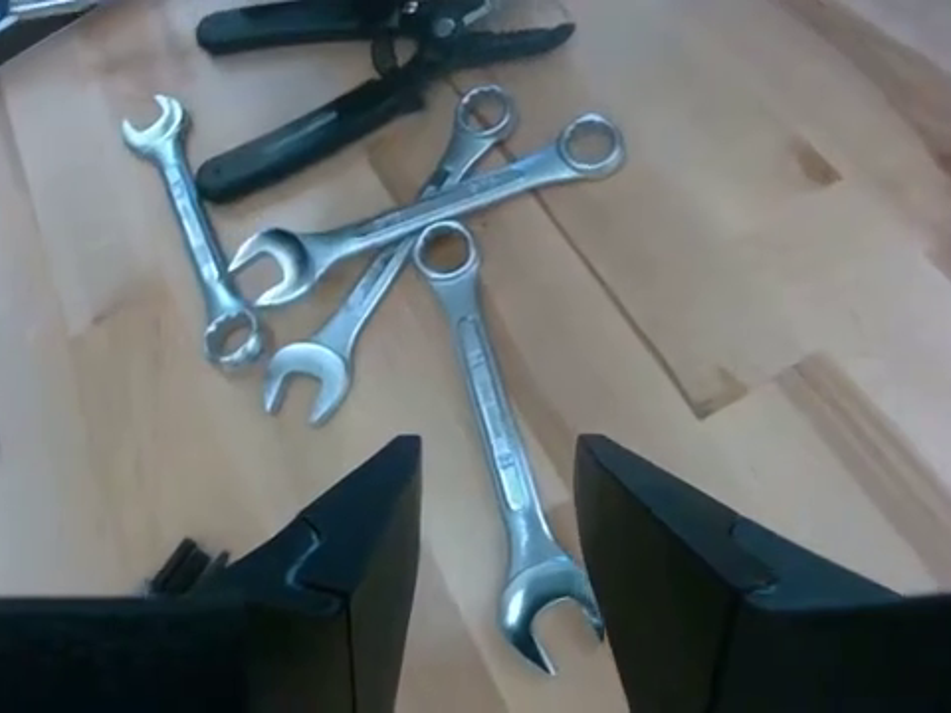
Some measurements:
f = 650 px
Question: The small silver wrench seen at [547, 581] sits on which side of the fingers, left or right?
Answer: Looks like right.

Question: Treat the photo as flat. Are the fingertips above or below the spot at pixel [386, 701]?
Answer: The fingertips appear above the spot at pixel [386, 701] in the photo.

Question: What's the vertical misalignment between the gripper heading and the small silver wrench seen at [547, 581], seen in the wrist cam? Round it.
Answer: Should be 7 cm down.

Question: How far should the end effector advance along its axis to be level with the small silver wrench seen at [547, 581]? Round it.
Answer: Close to 5 cm.

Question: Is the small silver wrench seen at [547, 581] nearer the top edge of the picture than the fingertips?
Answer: No.

